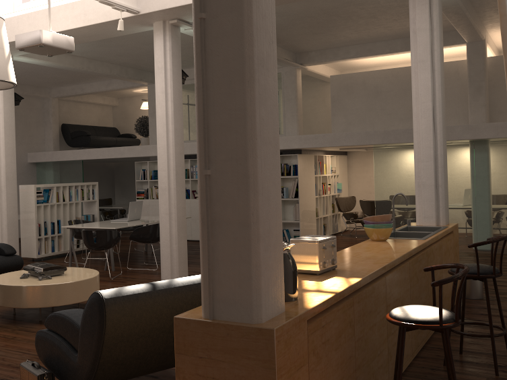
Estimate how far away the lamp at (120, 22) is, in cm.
1052.9
